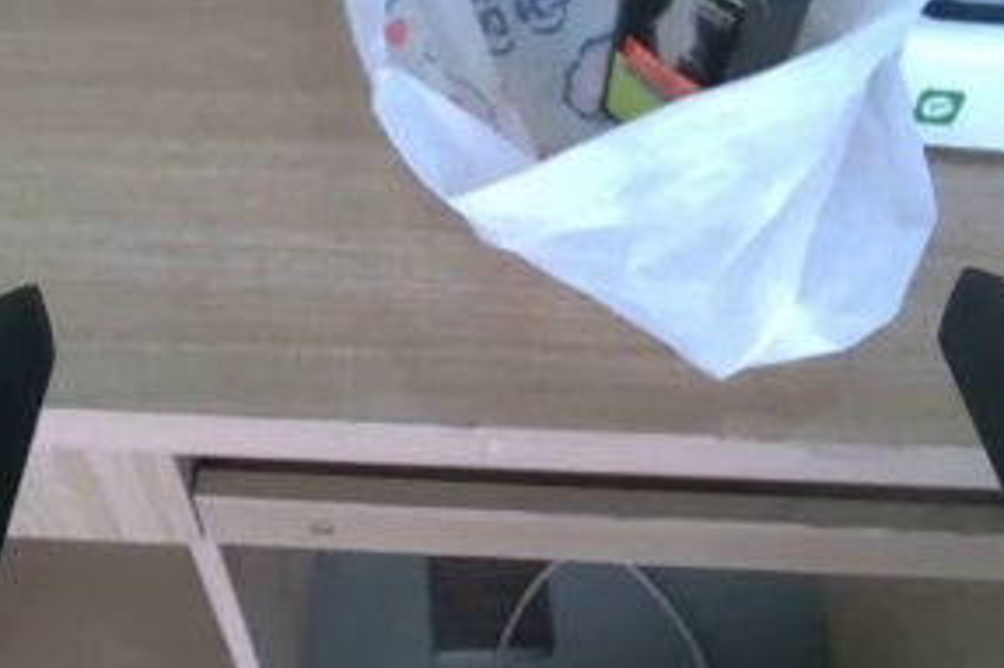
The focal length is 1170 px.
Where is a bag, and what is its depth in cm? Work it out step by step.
Position in the image: (729, 218)
Edges: (358, 47), (897, 47)
Size in pixels = 897 - 358 = 539 px
True size: about 16.6 cm
Depth = focal length * true size / size in pixels = 1170 * 16.6 / 539 = 36.0 cm
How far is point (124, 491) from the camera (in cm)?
48.4
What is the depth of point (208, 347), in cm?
41.4
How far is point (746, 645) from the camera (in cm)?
105.0
